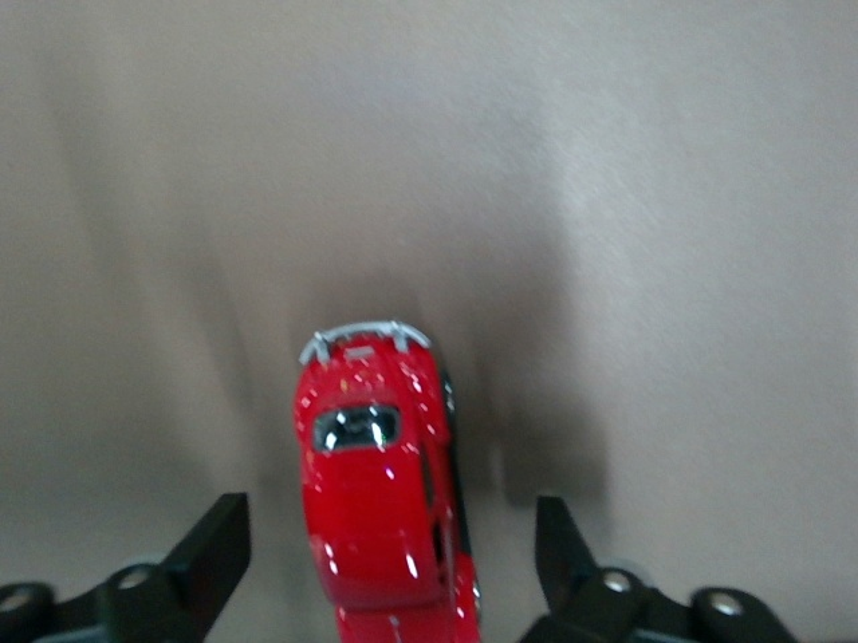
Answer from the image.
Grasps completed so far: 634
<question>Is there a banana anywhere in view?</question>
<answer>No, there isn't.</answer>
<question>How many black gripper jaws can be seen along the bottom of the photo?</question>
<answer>There are two black gripper jaws.</answer>
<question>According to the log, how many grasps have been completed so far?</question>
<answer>634 grasps</answer>
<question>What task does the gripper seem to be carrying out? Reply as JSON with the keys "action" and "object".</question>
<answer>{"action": "picking up or setting down", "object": "toy car"}</answer>
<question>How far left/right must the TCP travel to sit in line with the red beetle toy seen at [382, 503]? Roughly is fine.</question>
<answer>2 mm to the left.</answer>
